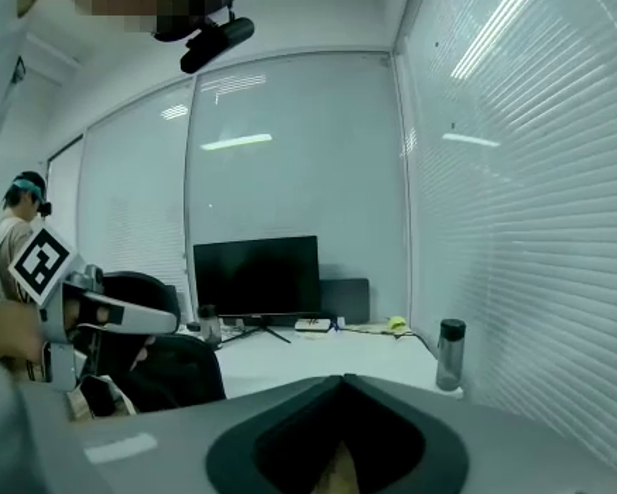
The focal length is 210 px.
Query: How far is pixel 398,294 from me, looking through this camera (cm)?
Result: Approx. 103.6 cm.
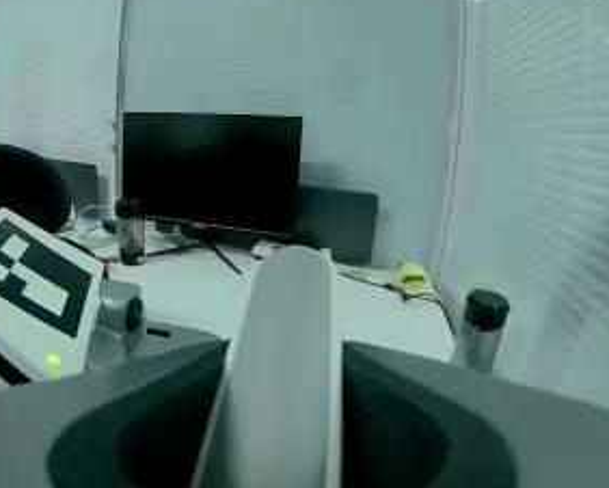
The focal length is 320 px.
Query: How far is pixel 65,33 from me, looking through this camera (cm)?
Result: Approx. 104.9 cm.
